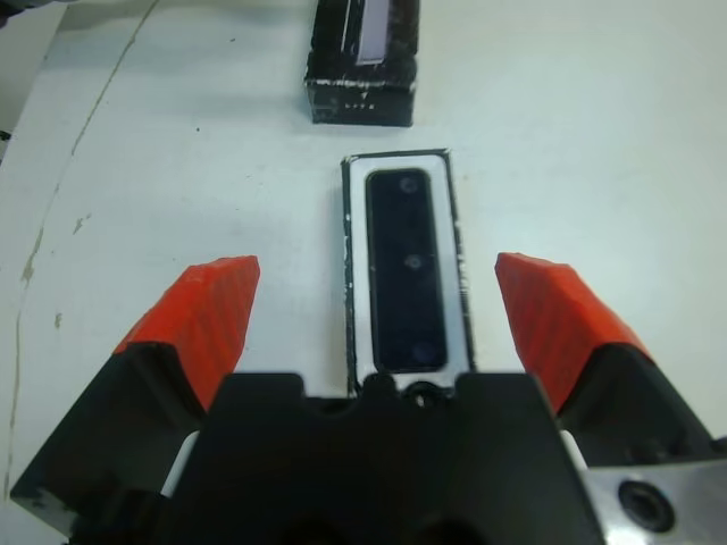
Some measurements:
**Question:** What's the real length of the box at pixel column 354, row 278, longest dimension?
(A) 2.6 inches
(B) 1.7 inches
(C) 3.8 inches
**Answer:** (C) 3.8 inches

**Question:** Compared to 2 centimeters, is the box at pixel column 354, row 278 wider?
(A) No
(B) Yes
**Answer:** (B) Yes

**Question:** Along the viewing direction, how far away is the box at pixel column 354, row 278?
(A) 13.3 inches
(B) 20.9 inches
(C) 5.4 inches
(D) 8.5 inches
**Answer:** (C) 5.4 inches

